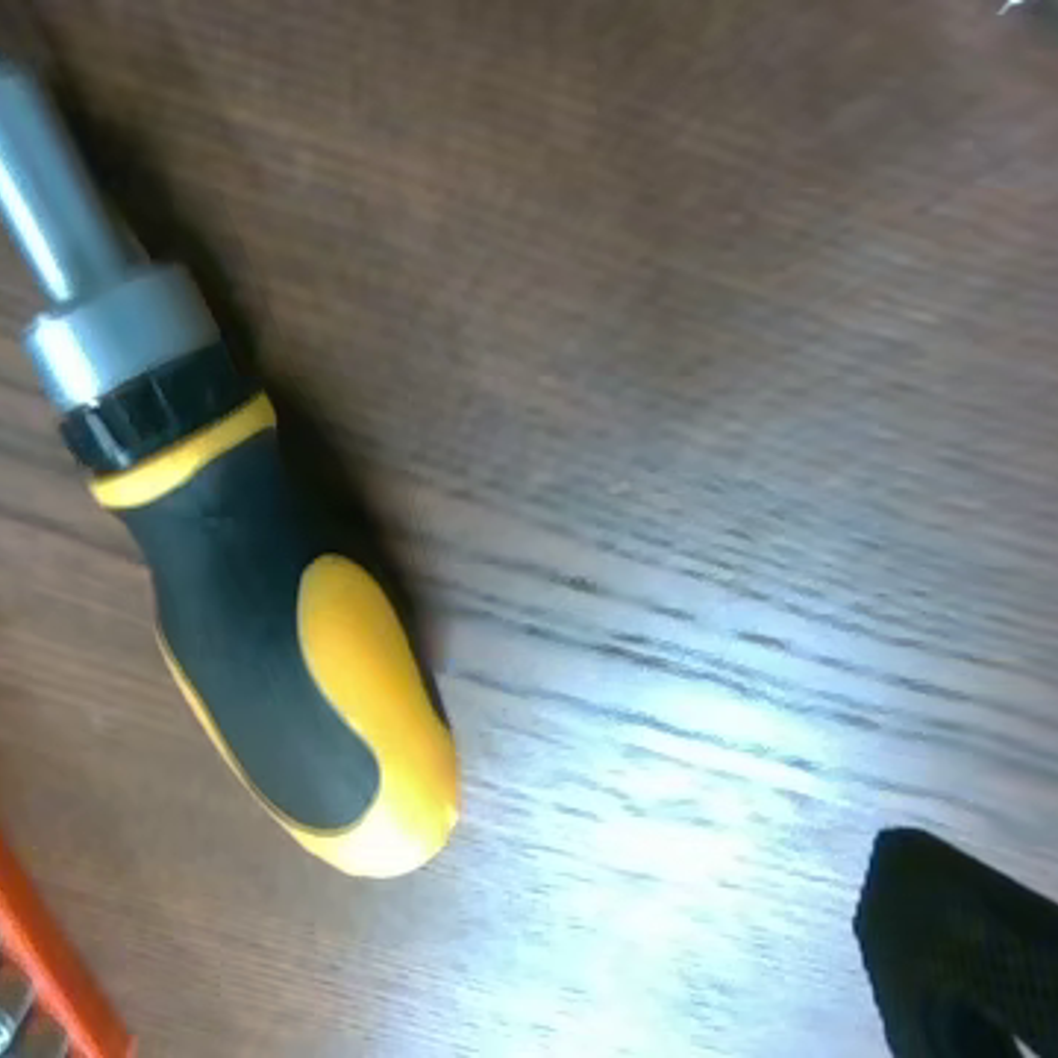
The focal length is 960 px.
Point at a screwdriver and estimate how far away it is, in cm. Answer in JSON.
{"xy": [248, 630], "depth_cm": 11.5}
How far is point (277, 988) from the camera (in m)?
0.184
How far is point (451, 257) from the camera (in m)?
0.122
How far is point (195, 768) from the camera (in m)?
0.162
